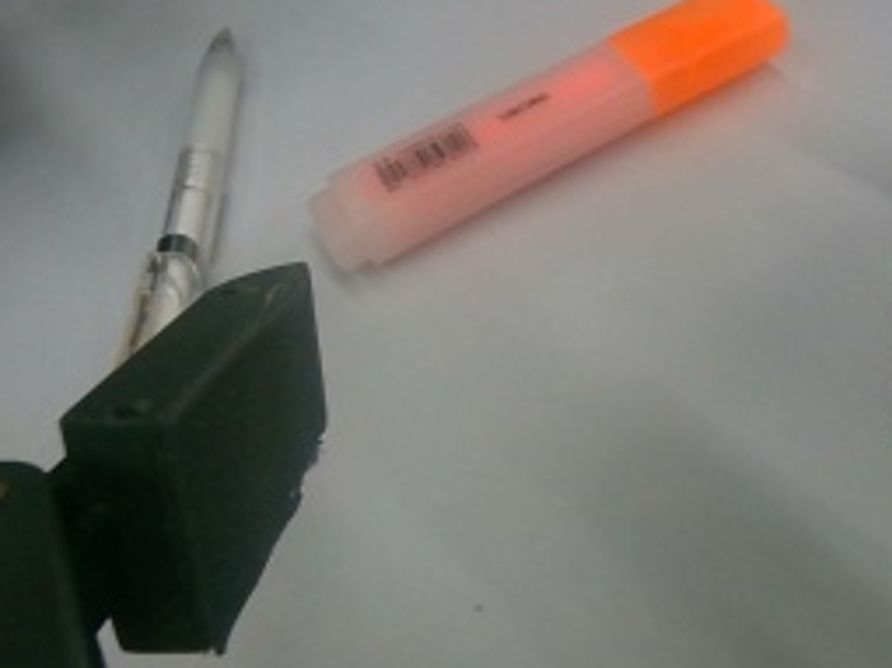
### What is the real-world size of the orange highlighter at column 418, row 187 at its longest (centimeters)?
It's 12.0 centimeters long.

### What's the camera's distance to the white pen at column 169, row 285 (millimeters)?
Approximately 167 millimeters.

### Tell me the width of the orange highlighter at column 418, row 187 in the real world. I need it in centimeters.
Looks like 2.1 centimeters.

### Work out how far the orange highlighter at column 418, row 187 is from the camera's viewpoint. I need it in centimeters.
Close to 16.8 centimeters.

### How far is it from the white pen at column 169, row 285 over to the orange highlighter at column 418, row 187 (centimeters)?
That's roughly 5.9 centimeters.

